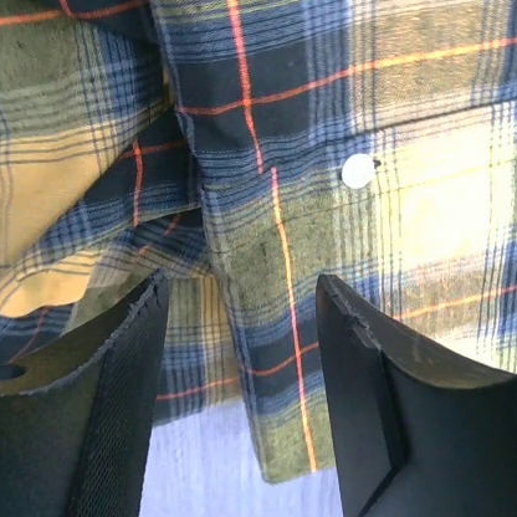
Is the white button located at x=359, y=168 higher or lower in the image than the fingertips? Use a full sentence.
In the image, the white button located at x=359, y=168 appears higher than the fingertips.

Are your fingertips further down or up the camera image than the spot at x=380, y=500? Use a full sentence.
In the camera image, the fingertips appear further up.

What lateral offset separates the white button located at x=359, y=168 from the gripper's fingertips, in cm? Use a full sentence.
To line the gripper up with the white button located at x=359, y=168, it needs to move 4.1 cm to the right.

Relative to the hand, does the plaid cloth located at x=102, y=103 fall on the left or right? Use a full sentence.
From the hand's current position, the plaid cloth located at x=102, y=103 is to the left.

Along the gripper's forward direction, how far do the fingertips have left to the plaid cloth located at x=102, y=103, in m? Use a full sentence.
The forward offset of the plaid cloth located at x=102, y=103 from the gripper's fingertips along the approach axis is 0.056 m.

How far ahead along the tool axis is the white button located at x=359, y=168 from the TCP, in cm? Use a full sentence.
Counting only the direction the gripper points, the white button located at x=359, y=168 is ahead of the jaw tips by 4.7 cm.

